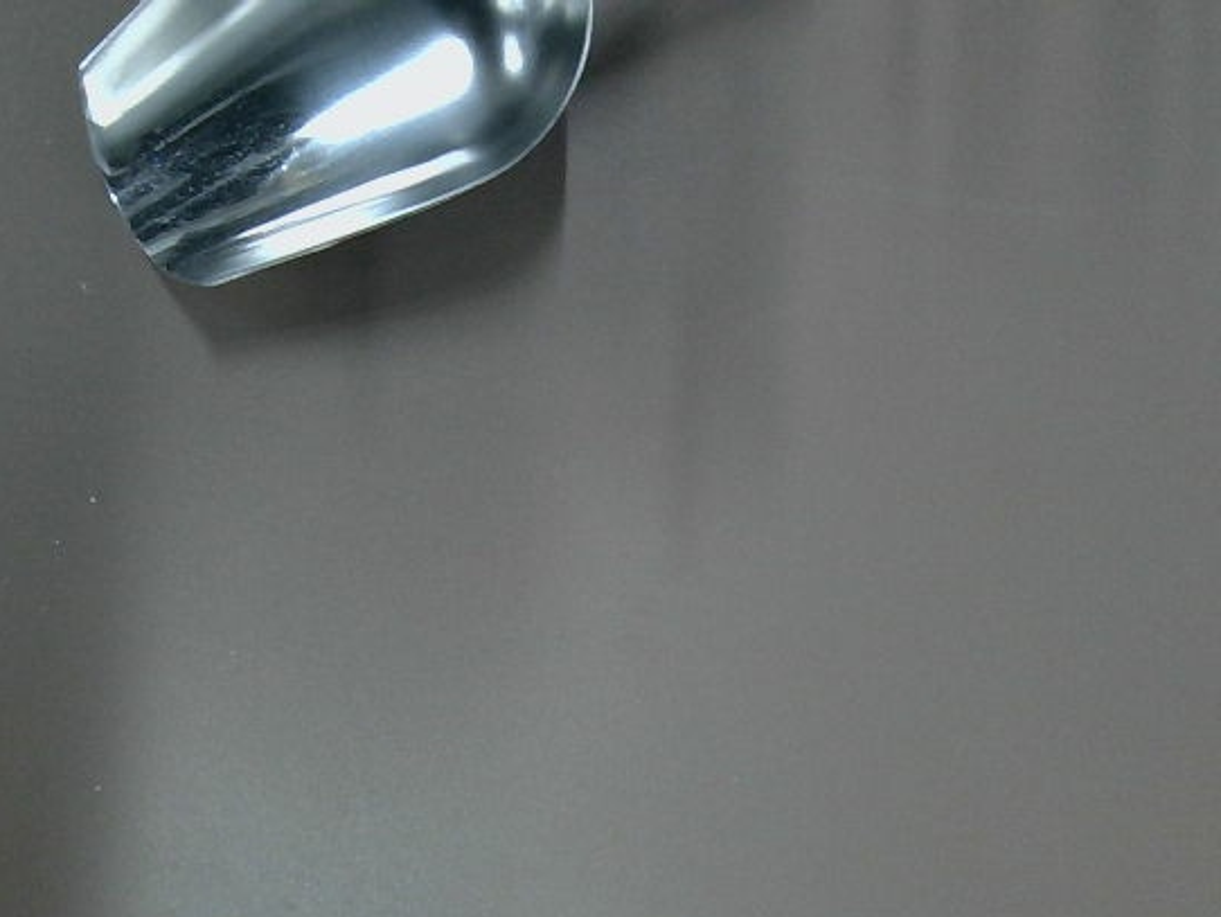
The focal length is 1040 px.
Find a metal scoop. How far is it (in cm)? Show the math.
Position in the image: (266, 129)
Edges: (93, 143), (537, 143)
Size in pixels = 537 - 93 = 444 px
Physical size: about 12.3 cm
Depth = focal length * physical size / size in pixels = 1040 * 12.3 / 444 = 28.8 cm
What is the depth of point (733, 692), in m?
0.340
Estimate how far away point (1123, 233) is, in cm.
35.0
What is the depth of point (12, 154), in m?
0.305
